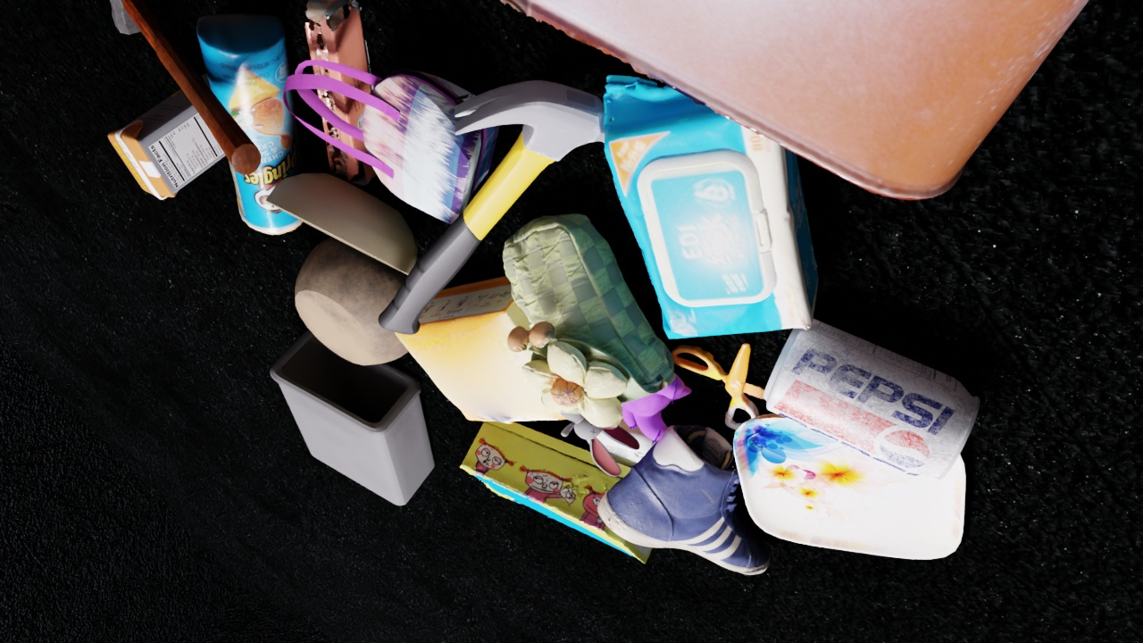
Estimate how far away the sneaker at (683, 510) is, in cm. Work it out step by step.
Edges: (599, 503), (767, 566)
Real span across the line of sight ~ 18.1 cm
Apparent span = sqrt((767 - 599)**2 + (566 - 503)**2) = 179 px
Focal length ~ 820 px
Distance = focal length * real span / apparent span = 820 * 18.1 / 179 = 82.9 cm
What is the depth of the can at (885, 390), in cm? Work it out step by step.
Edges: (778, 357), (967, 440)
Real span across the line of sight ~ 15.3 cm
Apparent span = sqrt((967 - 778)**2 + (440 - 357)**2) = 206 px
Distance = focal length * real span / apparent span = 820 * 15.3 / 206 = 60.9 cm
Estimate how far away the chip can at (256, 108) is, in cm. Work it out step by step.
Edges: (238, 15), (269, 235)
Real span across the line of sight ~ 21.3 cm
Apparent span = sqrt((269 - 238)**2 + (235 - 15)**2) = 222 px
Distance = focal length * real span / apparent span = 820 * 21.3 / 222 = 78.7 cm
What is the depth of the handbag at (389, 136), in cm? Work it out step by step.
Edges: (303, 61), (473, 194)
Real span across the line of sight ~ 17.5 cm
Apparent span = sqrt((473 - 303)**2 + (194 - 61)**2) = 216 px
Distance = focal length * real span / apparent span = 820 * 17.5 / 216 = 66.4 cm
